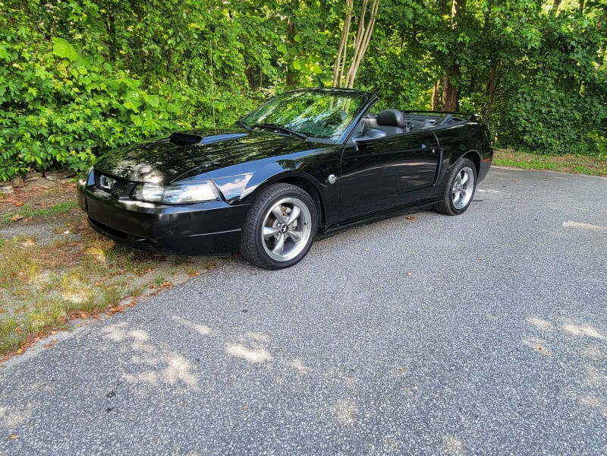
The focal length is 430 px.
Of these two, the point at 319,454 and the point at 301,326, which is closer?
the point at 319,454

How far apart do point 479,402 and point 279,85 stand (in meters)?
8.17

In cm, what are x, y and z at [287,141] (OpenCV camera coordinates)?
(-14, -76, 376)

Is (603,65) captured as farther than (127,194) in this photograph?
Yes

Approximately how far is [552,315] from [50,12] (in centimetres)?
679

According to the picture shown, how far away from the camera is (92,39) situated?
5820mm

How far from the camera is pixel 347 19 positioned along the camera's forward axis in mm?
8297

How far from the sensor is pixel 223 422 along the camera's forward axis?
6.35 feet

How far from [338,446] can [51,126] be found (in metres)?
5.21

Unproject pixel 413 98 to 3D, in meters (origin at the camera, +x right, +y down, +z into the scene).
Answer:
(3.10, -3.66, 12.05)

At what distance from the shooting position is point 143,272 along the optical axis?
3.40 metres

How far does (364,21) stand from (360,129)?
6.72m

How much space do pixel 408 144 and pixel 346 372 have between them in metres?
2.75

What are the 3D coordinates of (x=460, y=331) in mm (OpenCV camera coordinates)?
(1011, 668, 2752)

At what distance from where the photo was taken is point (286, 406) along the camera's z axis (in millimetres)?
2045

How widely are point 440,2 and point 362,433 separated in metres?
12.5

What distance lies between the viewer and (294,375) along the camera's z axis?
227cm

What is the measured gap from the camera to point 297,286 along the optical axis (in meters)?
3.31

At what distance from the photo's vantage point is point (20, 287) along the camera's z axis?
3.03 metres

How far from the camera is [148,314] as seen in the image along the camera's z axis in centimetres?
282

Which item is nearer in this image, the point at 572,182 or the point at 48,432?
the point at 48,432

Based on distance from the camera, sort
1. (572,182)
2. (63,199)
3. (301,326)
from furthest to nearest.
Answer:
(572,182)
(63,199)
(301,326)

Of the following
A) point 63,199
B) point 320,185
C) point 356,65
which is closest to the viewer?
point 320,185
